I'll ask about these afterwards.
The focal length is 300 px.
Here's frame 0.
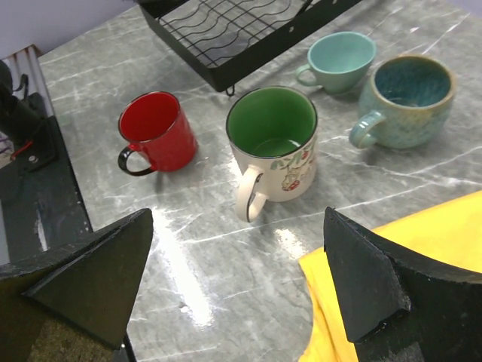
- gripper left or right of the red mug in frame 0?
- right
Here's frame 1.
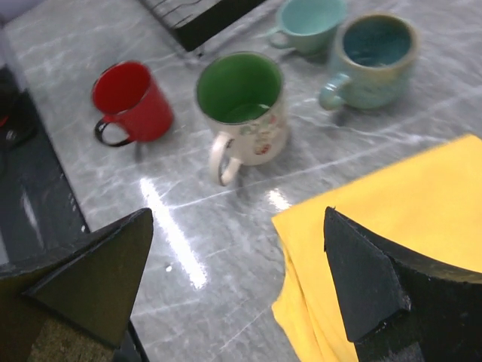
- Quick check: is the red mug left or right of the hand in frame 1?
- left
